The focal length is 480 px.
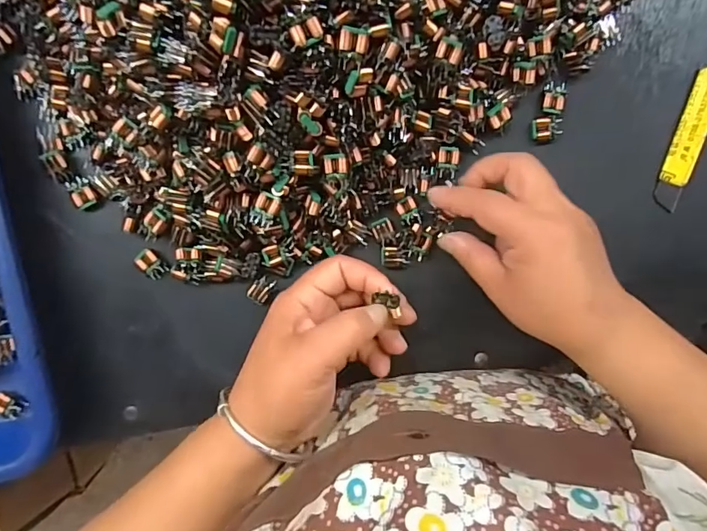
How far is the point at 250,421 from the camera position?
0.255m

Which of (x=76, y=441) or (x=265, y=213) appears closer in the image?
(x=265, y=213)

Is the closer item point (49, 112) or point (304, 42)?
point (304, 42)

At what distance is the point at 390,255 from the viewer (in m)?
0.332

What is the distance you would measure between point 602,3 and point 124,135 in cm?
31.0

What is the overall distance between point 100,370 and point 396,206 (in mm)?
234

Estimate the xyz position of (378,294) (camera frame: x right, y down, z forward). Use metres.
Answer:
(0.015, 0.017, 0.275)

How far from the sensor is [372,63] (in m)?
0.258

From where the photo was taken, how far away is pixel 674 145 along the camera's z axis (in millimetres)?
321

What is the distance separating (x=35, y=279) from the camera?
319 millimetres

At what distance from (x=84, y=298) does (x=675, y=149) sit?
1.377ft

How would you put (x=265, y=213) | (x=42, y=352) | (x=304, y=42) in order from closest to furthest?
(x=304, y=42)
(x=265, y=213)
(x=42, y=352)

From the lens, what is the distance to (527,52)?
11.84 inches

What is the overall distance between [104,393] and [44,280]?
8.7cm

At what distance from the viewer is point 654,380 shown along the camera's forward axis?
10.51 inches

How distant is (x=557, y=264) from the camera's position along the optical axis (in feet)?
0.843

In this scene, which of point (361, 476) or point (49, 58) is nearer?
point (361, 476)

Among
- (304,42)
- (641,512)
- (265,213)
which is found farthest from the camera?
(265,213)

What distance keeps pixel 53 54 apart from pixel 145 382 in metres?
0.218

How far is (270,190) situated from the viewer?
0.289 meters

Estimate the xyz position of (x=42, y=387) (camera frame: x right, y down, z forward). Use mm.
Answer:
(-197, 78, 319)

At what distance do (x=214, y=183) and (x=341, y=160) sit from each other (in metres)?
0.074

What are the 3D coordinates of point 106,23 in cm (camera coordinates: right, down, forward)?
(-12.5, -12.3, 25.4)
